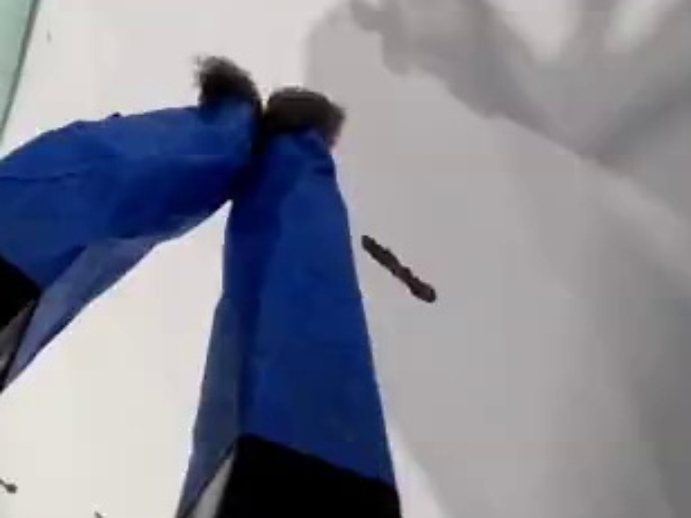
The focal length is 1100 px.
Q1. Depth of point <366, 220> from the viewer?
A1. Roughly 20.4 cm from the viewpoint.

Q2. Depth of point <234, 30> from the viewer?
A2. Roughly 21.8 cm from the viewpoint.

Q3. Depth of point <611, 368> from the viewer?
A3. Roughly 17.7 cm from the viewpoint.

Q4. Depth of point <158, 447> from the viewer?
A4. Roughly 26.3 cm from the viewpoint.

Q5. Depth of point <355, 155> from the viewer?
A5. Roughly 20.3 cm from the viewpoint.

